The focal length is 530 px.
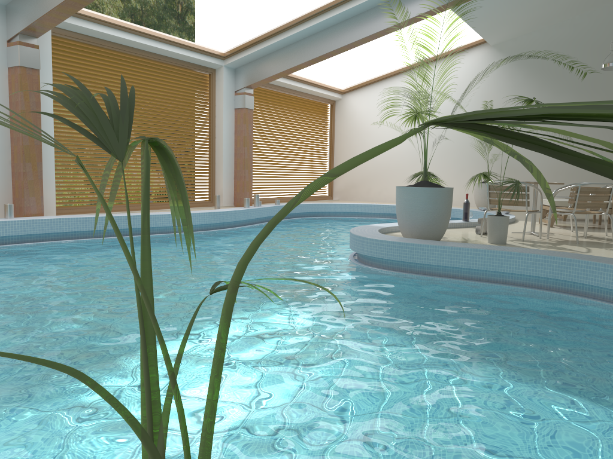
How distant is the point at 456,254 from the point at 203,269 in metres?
2.60

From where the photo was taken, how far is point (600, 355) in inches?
122

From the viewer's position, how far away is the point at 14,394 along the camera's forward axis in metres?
2.39

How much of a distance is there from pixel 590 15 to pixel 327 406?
13260 mm

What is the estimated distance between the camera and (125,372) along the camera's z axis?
105 inches

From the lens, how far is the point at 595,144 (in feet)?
41.0

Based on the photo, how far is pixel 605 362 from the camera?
9.77 ft

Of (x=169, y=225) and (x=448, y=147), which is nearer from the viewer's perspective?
(x=169, y=225)

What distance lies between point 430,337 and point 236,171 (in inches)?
360

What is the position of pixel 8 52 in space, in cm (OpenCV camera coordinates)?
(-424, -253, 756)

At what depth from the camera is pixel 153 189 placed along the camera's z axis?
10678mm

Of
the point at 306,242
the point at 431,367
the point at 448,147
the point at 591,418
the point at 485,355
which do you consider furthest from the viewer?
the point at 448,147

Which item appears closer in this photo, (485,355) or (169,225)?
(485,355)

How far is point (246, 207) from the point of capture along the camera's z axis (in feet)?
34.2

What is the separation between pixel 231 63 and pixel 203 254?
6.20 m

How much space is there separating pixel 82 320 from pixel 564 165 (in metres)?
12.3

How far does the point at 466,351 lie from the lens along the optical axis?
3.12 meters

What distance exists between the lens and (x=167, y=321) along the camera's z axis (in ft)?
11.8

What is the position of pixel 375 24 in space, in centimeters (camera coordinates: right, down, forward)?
(128, -383, 992)

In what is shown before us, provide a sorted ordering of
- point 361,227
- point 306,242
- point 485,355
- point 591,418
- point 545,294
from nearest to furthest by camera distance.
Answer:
1. point 591,418
2. point 485,355
3. point 545,294
4. point 361,227
5. point 306,242

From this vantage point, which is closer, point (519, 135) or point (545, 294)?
point (519, 135)

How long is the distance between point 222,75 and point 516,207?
796cm

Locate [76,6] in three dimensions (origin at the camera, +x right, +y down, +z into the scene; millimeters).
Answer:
(-3045, -2950, 7023)
